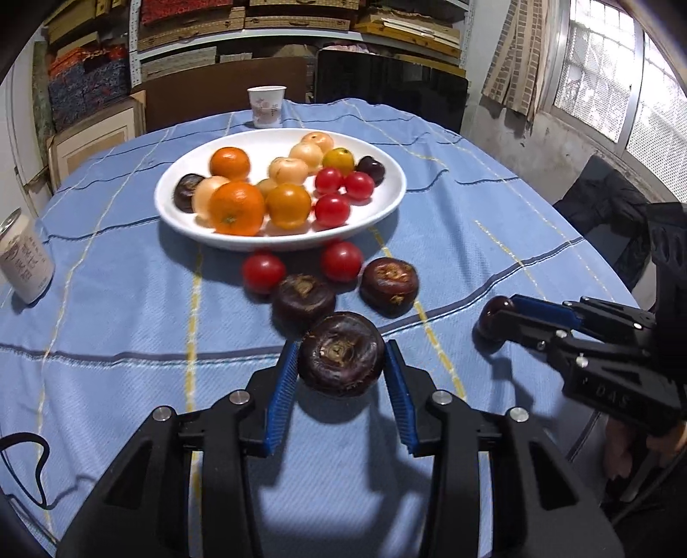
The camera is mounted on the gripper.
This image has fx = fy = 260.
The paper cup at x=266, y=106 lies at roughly 40.2 centimeters from the camera.
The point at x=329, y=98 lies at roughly 108.9 centimeters from the camera.
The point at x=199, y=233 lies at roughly 16.0 centimeters from the camera.
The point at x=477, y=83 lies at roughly 117.4 centimeters from the camera.
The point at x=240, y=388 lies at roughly 13.3 centimeters from the camera.
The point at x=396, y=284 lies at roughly 17.1 centimeters from the camera.
